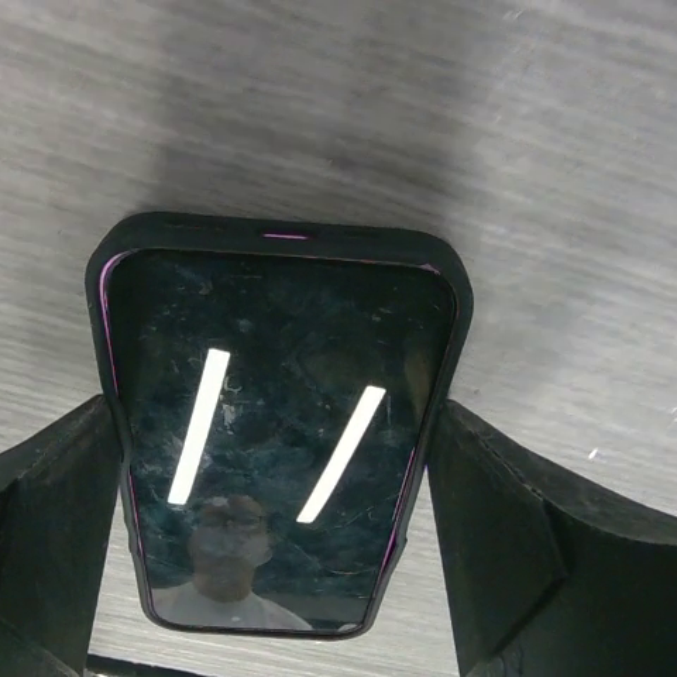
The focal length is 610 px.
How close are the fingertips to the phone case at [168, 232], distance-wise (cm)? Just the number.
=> 5.5
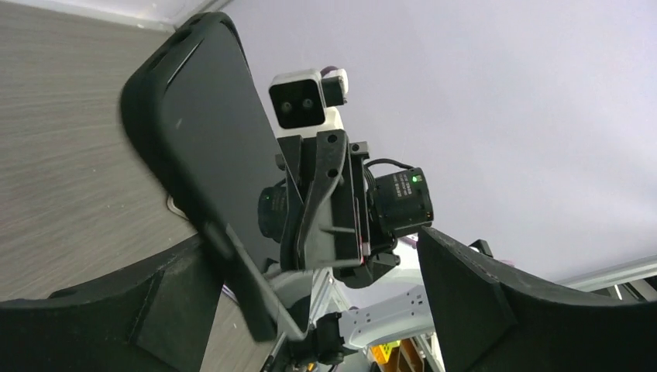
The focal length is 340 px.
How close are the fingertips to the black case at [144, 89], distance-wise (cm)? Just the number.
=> 9.0
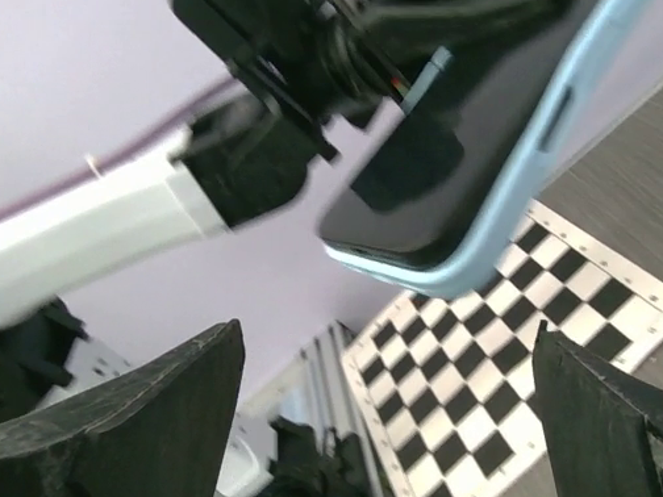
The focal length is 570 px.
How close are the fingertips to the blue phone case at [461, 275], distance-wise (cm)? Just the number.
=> 2.8
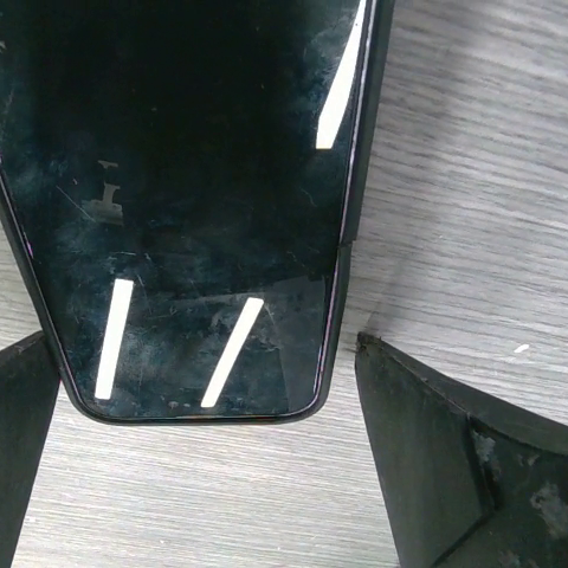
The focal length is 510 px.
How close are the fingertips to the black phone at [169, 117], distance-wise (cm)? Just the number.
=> 7.4
